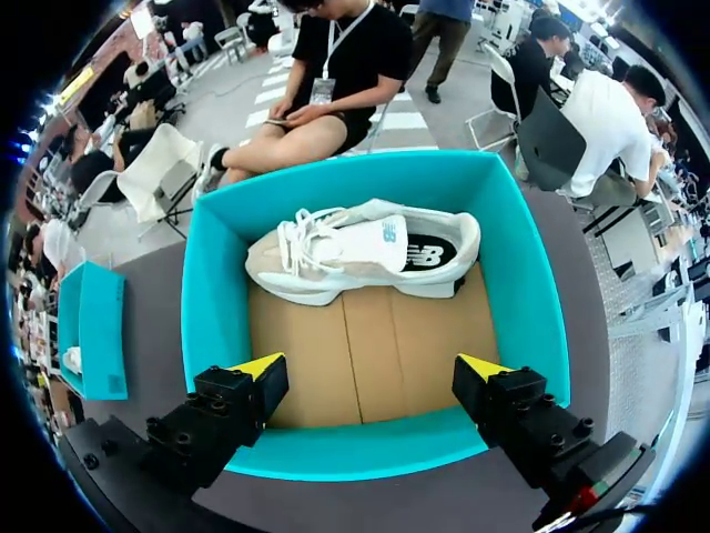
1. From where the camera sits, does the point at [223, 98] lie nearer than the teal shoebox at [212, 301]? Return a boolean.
false
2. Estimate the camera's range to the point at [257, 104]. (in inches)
66.6 in
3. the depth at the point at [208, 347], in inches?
7.8 in
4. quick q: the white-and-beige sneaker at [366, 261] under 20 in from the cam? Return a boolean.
true
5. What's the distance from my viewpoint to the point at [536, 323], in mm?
208 mm
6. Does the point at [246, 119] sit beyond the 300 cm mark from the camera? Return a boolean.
false
